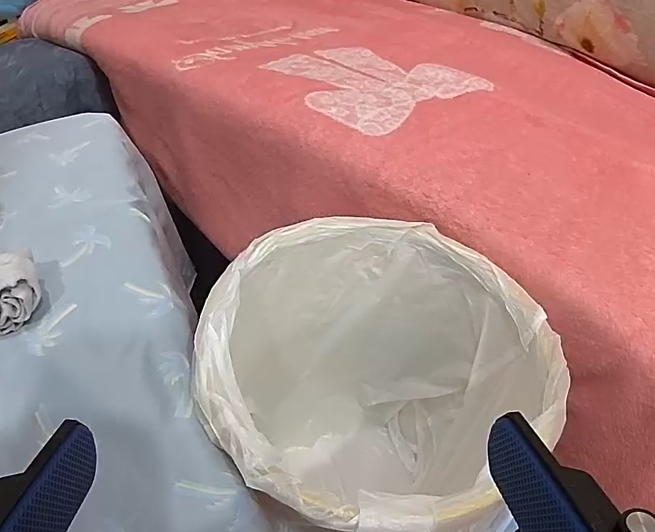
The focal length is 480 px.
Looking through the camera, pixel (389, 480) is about 48.5 centimeters away.
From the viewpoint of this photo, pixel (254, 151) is 51.2 centimeters away.
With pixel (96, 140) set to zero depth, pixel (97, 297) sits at -17.5 centimeters.
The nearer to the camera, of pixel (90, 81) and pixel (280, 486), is pixel (280, 486).
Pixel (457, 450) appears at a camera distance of 37.8 centimeters.
